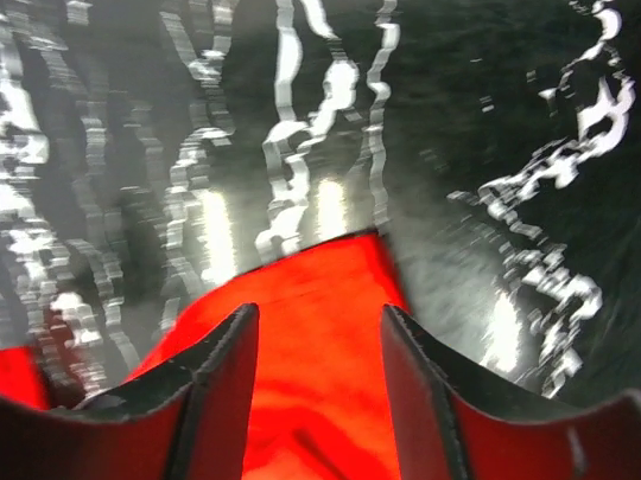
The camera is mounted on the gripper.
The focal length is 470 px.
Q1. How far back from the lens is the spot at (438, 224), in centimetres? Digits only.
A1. 20.7

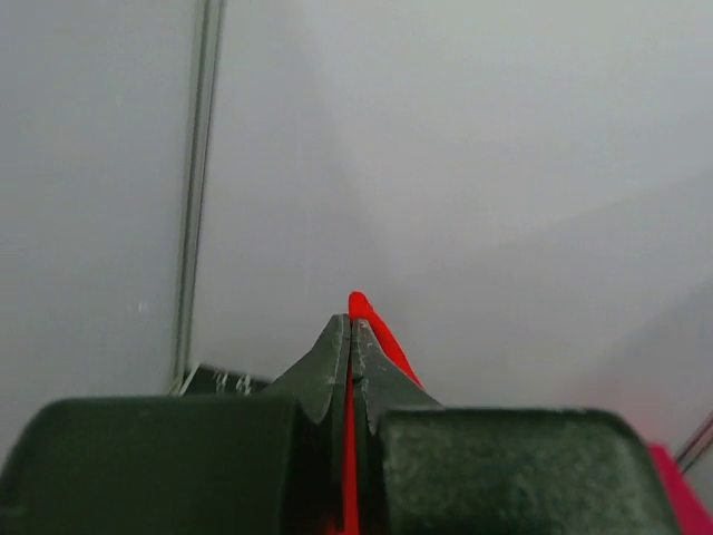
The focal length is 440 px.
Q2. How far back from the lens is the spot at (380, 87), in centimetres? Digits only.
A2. 68.6

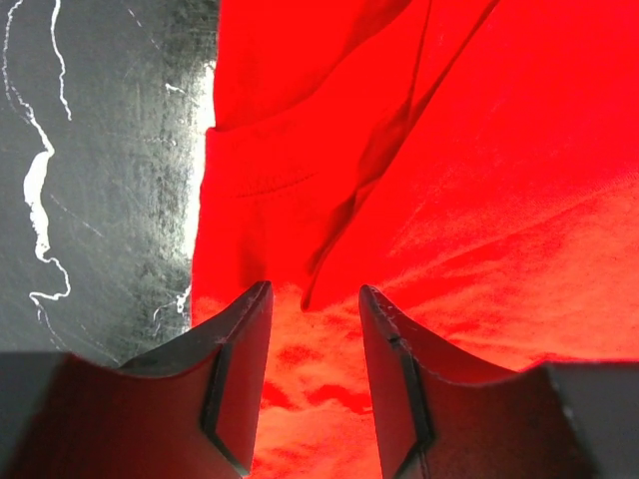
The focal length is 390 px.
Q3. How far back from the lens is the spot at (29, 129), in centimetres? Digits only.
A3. 13.3

